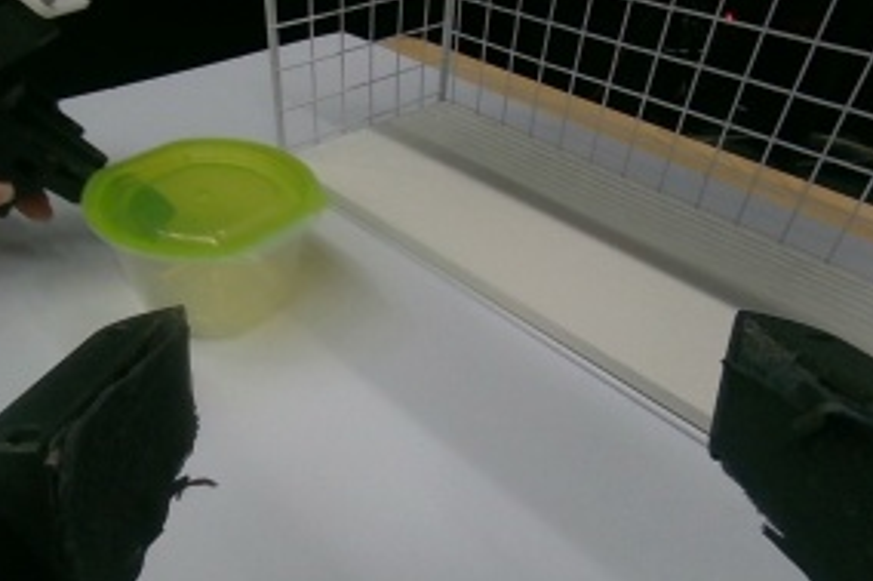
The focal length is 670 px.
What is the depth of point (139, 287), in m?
0.310
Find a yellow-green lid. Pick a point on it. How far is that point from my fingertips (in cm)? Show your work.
Where the fingertips would meet: pixel (438, 367), depth ≈ 11.2 cm
Yellow-green lid: pixel (195, 201), depth ≈ 33.5 cm
Ahead = object depth - fingertip depth = 33.5 - 11.2 = 22.3 cm
Right of the fingertips ≈ -10.4 cm
Down from the fingertips ≈ -6.7 cm
Total distance = √(ahead² + right² + down²) = √(22.3² + (-10.4)² + (-6.7)²) = 25.5 cm
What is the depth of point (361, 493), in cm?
26.0
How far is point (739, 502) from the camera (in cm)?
26.1
